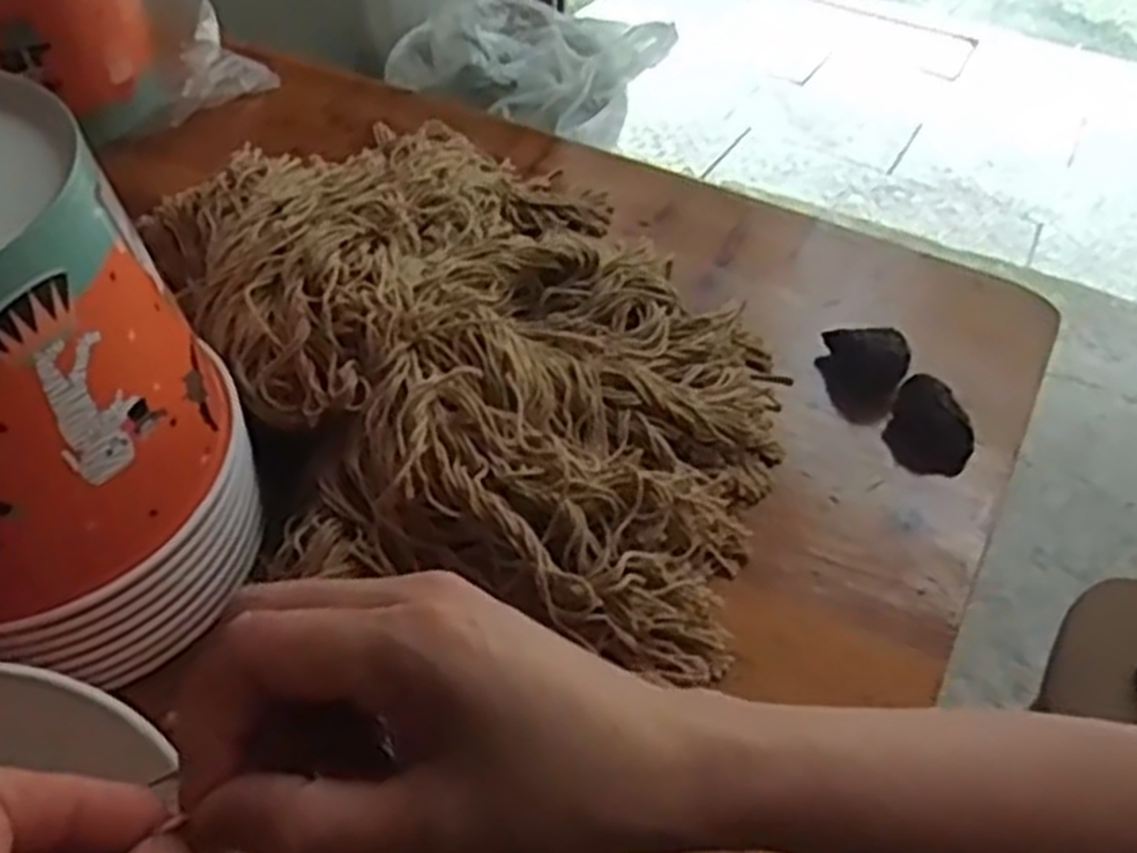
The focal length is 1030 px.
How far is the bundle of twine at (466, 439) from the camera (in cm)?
48.6
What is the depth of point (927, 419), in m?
0.480
